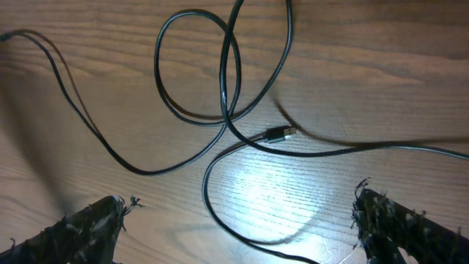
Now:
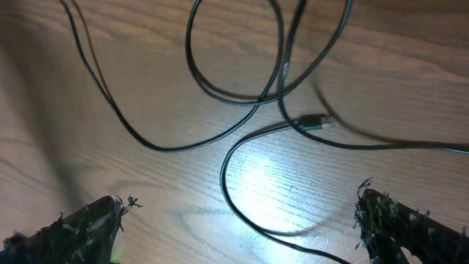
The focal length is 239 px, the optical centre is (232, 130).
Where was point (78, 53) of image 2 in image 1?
[63, 92]
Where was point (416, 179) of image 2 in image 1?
[381, 178]
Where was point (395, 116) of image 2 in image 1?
[351, 120]
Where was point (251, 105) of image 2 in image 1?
[221, 125]
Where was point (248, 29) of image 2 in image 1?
[207, 55]
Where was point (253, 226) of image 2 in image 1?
[240, 238]
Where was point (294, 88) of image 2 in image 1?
[256, 104]
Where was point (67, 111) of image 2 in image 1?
[60, 146]
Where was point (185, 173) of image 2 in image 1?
[172, 193]
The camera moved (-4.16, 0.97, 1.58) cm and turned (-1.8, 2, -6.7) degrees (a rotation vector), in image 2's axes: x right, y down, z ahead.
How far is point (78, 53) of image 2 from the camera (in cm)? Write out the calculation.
Same point in image 1: (63, 92)
Lens distortion: small
With the camera's turn undone = (63, 92) rotated by (1.8, -2, 6.7) degrees = (55, 63)
Disparity in x = 55 - 78 = -23 px
Pixels from centre = 55 - 232 = -177 px
Depth = (focal length × move right - pixels from centre × move ahead) / disparity = (239 × (-4.16) - (-177) × 1.58) / (-23) = (-994.24 - (-279.66)) / (-23) = -714.58 / (-23) = 31.1 cm
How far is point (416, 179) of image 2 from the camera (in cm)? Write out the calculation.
Same point in image 1: (381, 178)
Lens distortion: small
With the camera's turn undone = (381, 178) rotated by (1.8, -2, 6.7) degrees = (363, 185)
Disparity in x = 363 - 416 = -53 px
Pixels from centre = 363 - 232 = 131 px
Depth = (focal length × move right - pixels from centre × move ahead) / disparity = (239 × (-4.16) - 131 × 1.58) / (-53) = (-994.24 - 206.98) / (-53) = -1201.22 / (-53) = 22.7 cm
